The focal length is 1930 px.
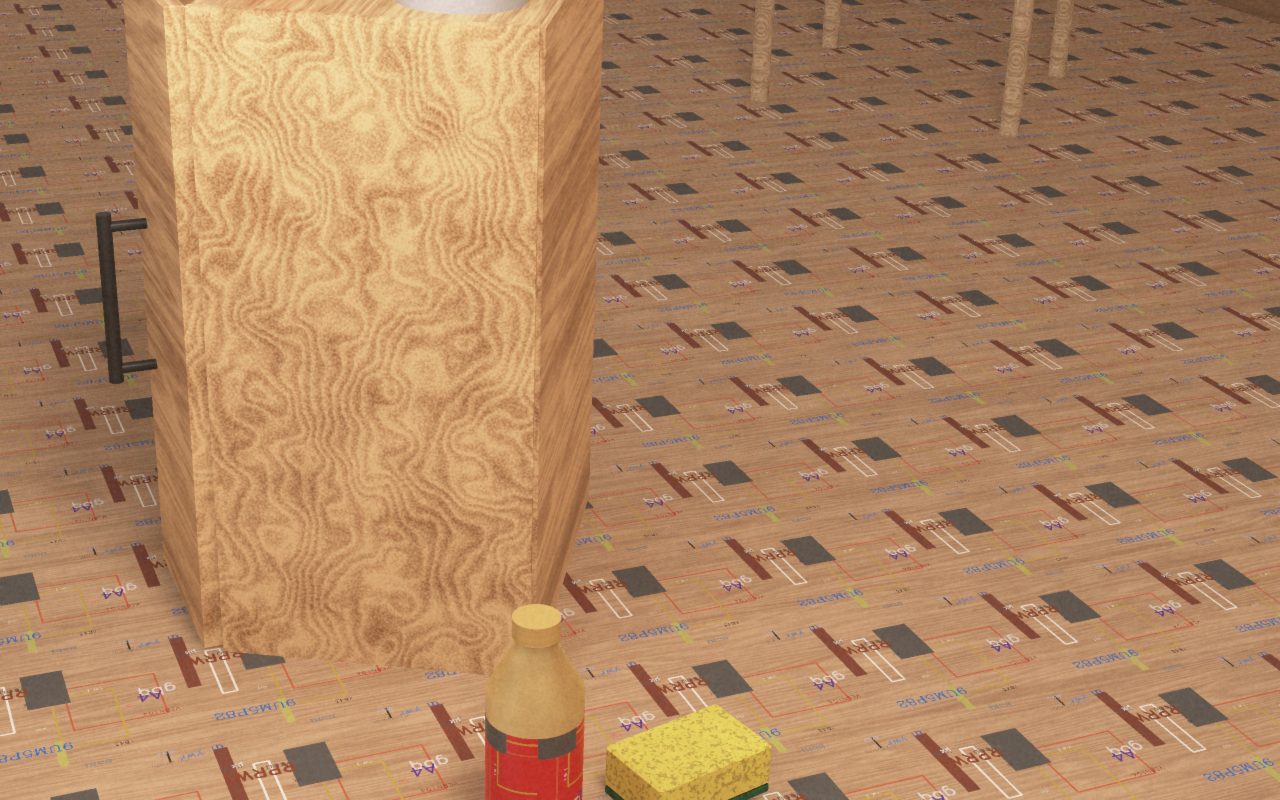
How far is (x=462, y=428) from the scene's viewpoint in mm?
1332

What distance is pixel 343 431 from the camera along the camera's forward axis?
1343 millimetres

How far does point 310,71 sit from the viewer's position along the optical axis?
1240 mm

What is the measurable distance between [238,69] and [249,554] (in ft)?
1.173

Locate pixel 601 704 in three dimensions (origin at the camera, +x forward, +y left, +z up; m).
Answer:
(1.381, 0.028, -0.218)

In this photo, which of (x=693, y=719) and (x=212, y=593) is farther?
(x=212, y=593)

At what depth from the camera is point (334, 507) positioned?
4.488 feet

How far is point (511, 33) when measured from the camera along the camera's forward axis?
1216mm

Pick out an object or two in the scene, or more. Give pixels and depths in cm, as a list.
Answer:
- sponge (690, 760): 125.6 cm

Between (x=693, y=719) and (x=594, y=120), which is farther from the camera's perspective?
(x=594, y=120)

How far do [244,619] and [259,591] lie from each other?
28 mm

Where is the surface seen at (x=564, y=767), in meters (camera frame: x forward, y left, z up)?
(1.180, 0.046, -0.225)

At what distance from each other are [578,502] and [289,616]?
29.2 centimetres

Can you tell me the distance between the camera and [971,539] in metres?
1.633

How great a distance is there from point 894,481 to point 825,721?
0.402m

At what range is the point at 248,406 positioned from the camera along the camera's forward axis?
134.3 centimetres

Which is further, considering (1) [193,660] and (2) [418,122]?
(1) [193,660]

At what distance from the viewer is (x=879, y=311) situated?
2.113 meters
